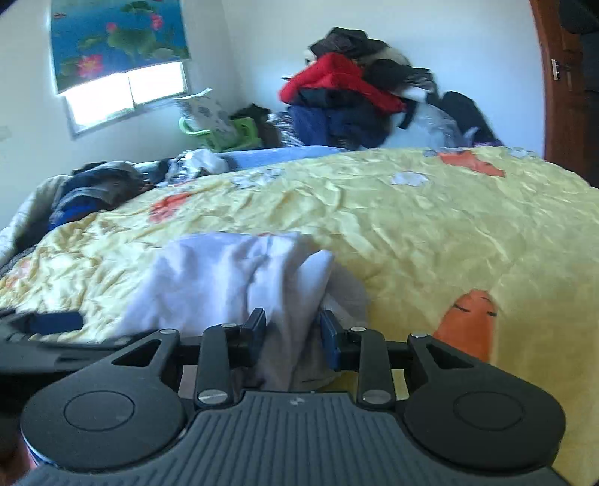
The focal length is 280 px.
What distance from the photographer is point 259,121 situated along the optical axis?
2201 mm

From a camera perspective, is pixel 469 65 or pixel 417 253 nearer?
pixel 417 253

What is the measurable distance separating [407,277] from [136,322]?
20.8 cm

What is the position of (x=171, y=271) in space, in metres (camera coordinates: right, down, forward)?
(-0.112, 0.020, 0.233)

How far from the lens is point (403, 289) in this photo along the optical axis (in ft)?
0.66

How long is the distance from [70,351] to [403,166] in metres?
0.49

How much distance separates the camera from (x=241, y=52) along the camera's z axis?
2.11 metres

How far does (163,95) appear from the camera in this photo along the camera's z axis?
1.85m

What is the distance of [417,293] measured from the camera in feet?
0.64

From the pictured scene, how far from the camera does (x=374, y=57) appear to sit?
1.26 meters

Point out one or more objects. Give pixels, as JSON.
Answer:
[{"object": "white garment", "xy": [224, 276]}]

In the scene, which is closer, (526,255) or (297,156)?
(526,255)

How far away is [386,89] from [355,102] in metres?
0.23

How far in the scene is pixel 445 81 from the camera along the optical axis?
1.34 m

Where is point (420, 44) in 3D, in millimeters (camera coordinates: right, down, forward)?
(801, -1313, 1280)

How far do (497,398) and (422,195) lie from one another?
332 mm

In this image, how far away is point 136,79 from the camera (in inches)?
63.63

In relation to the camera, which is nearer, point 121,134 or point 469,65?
point 469,65
